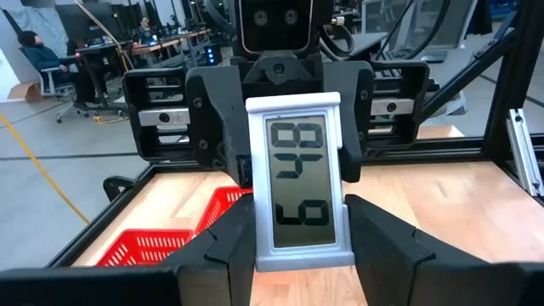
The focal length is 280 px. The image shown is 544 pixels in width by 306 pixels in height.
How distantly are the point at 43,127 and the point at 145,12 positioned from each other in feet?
7.747

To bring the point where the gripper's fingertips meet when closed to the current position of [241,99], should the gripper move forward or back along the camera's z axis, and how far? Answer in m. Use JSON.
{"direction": "forward", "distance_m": 0.031}

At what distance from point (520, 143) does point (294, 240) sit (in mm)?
554

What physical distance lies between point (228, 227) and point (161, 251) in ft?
1.235

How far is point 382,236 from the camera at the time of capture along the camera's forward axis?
0.239 ft

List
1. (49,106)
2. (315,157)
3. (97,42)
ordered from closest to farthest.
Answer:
(315,157)
(97,42)
(49,106)

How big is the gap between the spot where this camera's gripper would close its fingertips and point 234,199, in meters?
0.373

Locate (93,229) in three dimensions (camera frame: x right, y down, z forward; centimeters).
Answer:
(-31.8, 13.0, 48.0)

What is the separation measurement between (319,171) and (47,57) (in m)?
5.430

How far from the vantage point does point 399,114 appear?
0.180 meters

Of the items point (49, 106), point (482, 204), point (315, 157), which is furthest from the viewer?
point (49, 106)

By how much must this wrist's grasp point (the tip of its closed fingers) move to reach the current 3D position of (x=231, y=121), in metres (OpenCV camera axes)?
(-0.030, -0.035, 0.019)

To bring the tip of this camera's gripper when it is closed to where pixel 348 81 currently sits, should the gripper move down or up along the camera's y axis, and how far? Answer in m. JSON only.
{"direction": "up", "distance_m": 0.059}

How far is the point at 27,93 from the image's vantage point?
4929 mm

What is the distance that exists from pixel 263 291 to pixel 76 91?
187.69 inches

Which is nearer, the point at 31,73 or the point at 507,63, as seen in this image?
the point at 507,63

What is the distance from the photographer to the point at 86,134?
348.9 cm

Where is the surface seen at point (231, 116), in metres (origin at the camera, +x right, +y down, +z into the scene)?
(-0.020, -0.019, 0.133)

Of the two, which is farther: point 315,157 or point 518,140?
point 518,140

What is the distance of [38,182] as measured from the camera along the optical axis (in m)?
2.524

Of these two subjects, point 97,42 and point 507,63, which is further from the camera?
point 97,42

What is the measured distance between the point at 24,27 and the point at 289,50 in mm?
5867

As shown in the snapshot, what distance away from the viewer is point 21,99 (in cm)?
492.6

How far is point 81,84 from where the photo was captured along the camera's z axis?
13.014 ft

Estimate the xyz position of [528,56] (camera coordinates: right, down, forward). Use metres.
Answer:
(0.409, -0.160, 0.440)

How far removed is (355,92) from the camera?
0.467 feet

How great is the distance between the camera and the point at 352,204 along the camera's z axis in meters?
0.095
